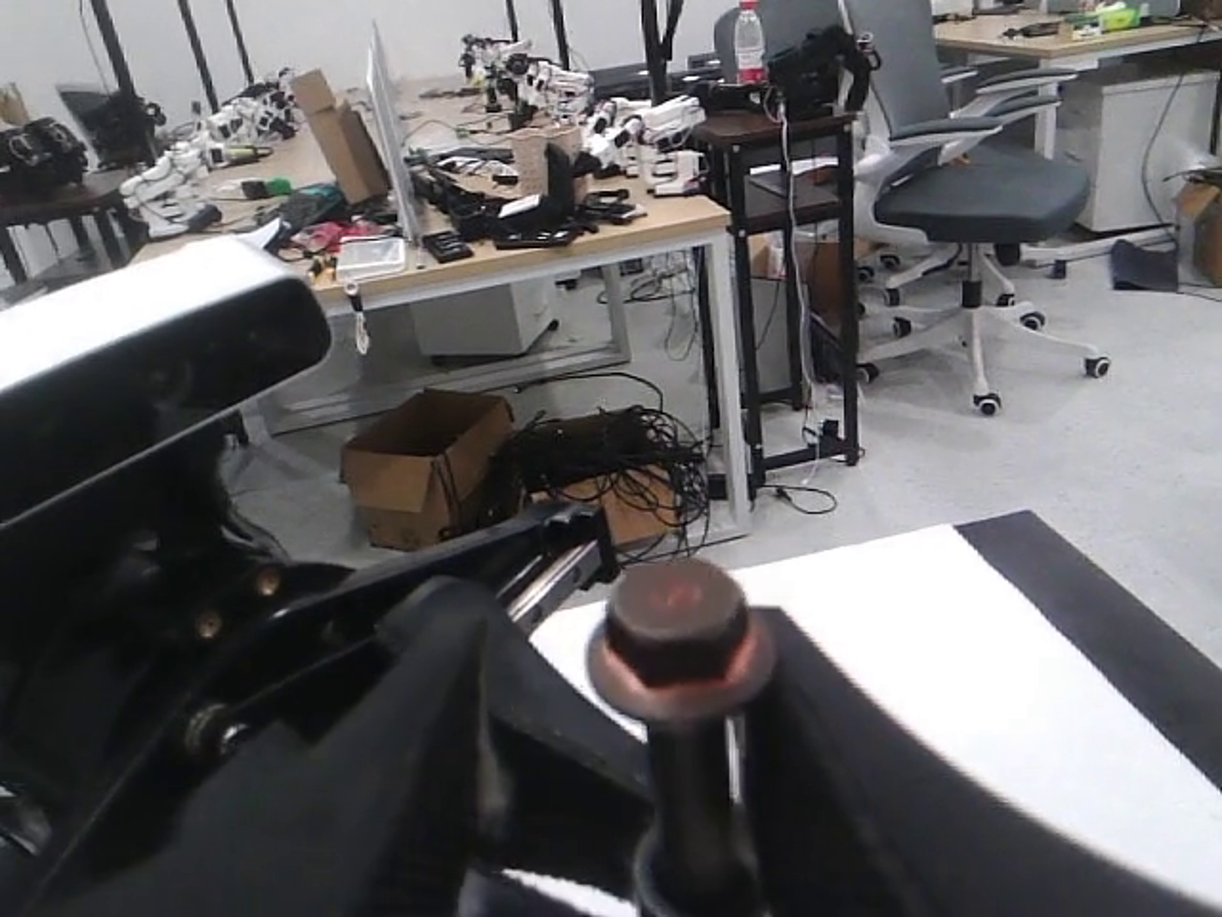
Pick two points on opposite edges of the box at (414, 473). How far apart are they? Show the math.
Physical span ≈ 39.3 cm
Edges: (353, 499), (510, 434)
Span in the image = √((510 − 353)² + (499 − 434)²) = 170 px
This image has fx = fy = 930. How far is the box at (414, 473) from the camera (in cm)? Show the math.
Distance from the camera = focal length × physical span ÷ span in the image = 930 × 39.3 ÷ 170 = 215.0 cm
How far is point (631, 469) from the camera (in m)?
2.04
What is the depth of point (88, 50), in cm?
344.8
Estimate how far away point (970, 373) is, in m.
2.59
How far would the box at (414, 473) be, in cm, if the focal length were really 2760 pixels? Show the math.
Distance from the camera = focal length × physical span ÷ span in the image = 2760 × 39.3 ÷ 170 = 638.0 cm
